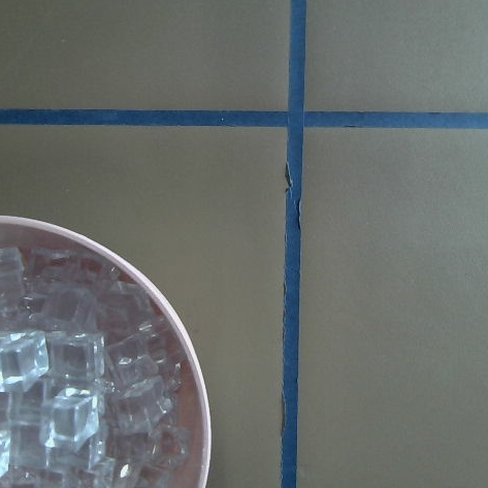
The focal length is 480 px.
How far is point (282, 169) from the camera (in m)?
0.312
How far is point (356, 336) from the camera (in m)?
0.314
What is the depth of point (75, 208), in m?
0.316
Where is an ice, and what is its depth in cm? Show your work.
Position in the image: (4, 361)
Opposite edges: (5, 333), (6, 390)
Size in pixels = √((6 − 5)² + (390 − 333)²) = 57 px
Real size ≈ 3.1 cm
Depth = focal length × real size ÷ size in pixels = 480 × 3.1 ÷ 57 = 26.1 cm
